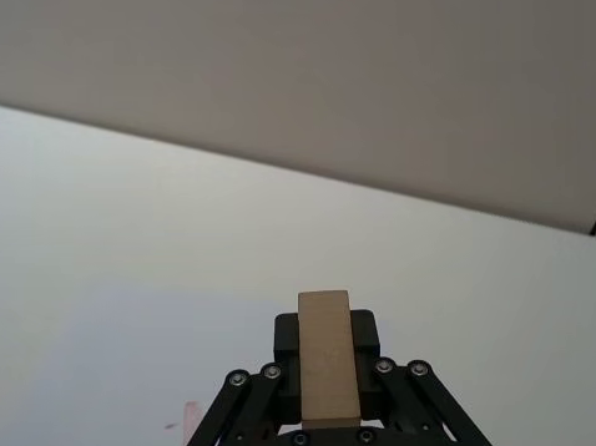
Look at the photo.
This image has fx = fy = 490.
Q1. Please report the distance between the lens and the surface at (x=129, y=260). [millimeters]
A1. Roughly 372 millimeters

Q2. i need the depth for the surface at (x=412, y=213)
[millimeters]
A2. Roughly 419 millimeters

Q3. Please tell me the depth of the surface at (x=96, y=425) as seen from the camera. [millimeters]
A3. Roughly 278 millimeters

